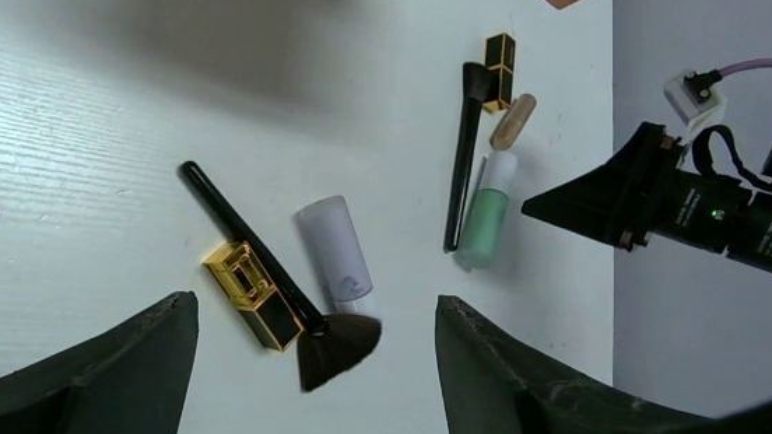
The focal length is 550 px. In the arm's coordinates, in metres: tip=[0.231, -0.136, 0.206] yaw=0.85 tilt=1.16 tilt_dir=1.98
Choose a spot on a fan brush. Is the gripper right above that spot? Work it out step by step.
Fan brush: at (336, 340)
Where the gripper would land: (70, 301)
Error right in the picture ≈ 0.175 m
Error up in the picture ≈ -0.028 m
Picture right, in the arm's axes = (cos(yaw), sin(yaw)) = (cos(0.85), sin(0.85)) = (0.660, 0.751)
Picture up, in the arm's axes = (-sin(yaw), cos(yaw)) = (-0.751, 0.660)
Move = error right · picture right + error up · picture up = 0.175 · (0.660, 0.751) + (-0.028) · (-0.751, 0.660) = (0.137, 0.113) m
Goal = tip + move = (0.231, -0.136) + (0.137, 0.113) = (0.368, -0.023) m
Distance to move = √(0.137² + 0.113²) = 0.178 m
Lined up (within 0.02 m)? 0.178 ≥ 0.02, so no
